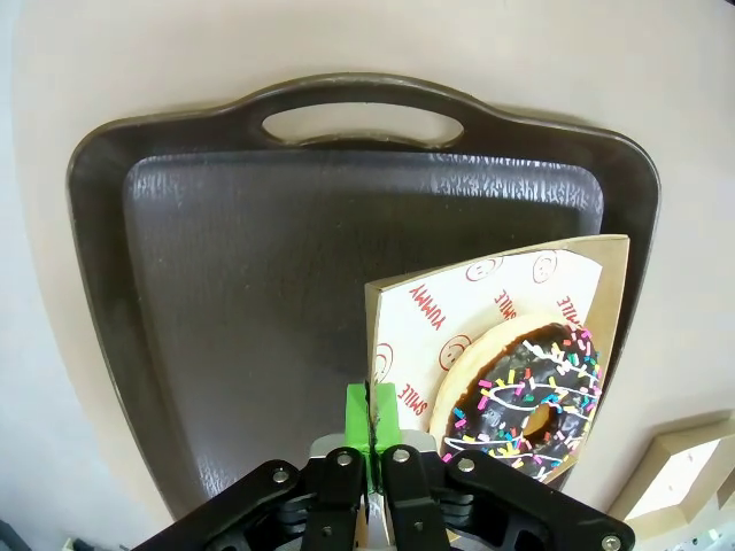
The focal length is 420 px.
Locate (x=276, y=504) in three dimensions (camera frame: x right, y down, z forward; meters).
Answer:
(-0.021, 0.051, 0.085)

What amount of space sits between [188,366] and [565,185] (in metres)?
0.232

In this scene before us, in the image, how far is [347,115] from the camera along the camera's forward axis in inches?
6.84

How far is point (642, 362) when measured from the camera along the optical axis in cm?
23.0

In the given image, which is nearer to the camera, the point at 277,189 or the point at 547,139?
the point at 547,139

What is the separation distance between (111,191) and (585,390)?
242mm

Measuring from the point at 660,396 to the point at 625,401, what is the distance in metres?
0.035

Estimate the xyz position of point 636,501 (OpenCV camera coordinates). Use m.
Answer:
(0.226, 0.184, 0.260)

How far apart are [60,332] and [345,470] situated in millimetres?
242

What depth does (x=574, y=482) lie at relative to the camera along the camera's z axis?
0.278m

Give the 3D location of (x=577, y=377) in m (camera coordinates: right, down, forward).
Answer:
(0.085, 0.039, 0.150)

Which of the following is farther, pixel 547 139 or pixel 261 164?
pixel 261 164

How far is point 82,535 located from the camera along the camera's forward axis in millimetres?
349

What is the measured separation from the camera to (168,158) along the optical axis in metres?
0.183

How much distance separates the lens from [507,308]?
149 millimetres

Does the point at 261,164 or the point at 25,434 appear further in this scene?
the point at 25,434

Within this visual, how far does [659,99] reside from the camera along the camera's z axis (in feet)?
0.543

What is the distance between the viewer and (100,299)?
0.192 metres

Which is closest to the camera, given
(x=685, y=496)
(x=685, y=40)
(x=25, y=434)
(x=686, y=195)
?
(x=685, y=40)

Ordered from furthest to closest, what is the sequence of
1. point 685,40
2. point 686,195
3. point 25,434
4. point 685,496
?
1. point 685,496
2. point 25,434
3. point 686,195
4. point 685,40

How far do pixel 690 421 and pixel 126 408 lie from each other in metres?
0.422

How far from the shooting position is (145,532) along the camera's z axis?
32.3 centimetres

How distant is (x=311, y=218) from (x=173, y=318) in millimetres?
100
